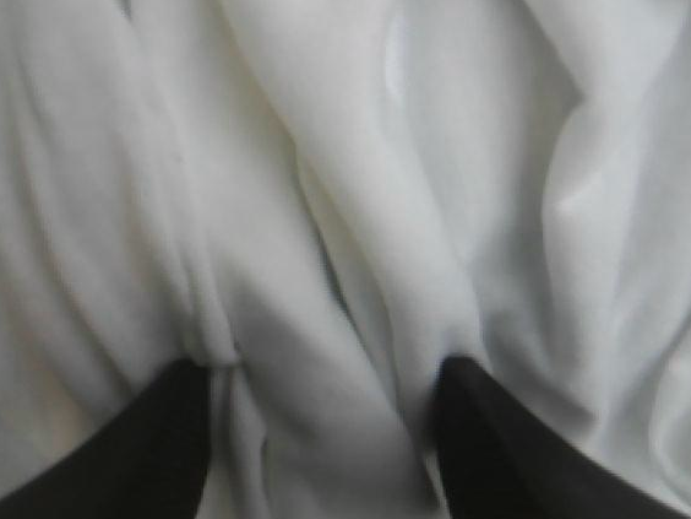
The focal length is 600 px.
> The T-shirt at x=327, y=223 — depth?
It's about 10.3 centimetres away.
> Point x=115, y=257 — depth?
It's about 10.5 centimetres away.
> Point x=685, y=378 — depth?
It's about 11.5 centimetres away.
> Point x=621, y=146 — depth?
It's about 9.9 centimetres away.
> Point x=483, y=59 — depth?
It's about 9.5 centimetres away.
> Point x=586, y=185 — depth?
It's about 10.0 centimetres away.
